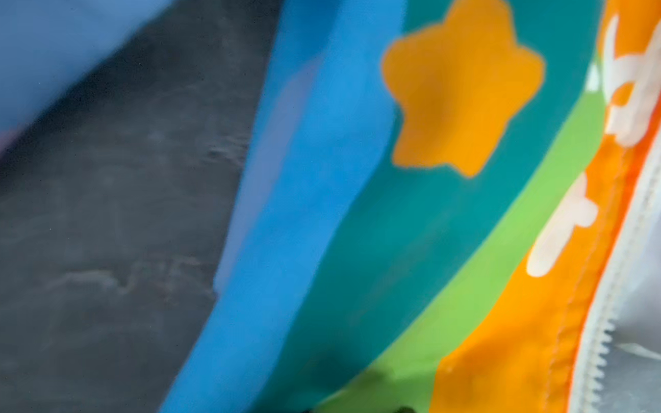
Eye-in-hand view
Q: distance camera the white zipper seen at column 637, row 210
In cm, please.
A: 9.6
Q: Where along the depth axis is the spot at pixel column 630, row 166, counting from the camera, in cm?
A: 9.5
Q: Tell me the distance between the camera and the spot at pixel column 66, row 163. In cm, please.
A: 7.4
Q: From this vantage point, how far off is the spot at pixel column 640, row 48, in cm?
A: 9.1
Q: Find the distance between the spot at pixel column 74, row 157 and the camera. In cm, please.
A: 7.4
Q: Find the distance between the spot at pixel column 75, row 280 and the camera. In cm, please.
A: 7.7
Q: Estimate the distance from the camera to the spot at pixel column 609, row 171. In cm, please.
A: 9.7
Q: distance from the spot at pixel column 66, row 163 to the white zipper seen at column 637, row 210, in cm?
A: 14.5
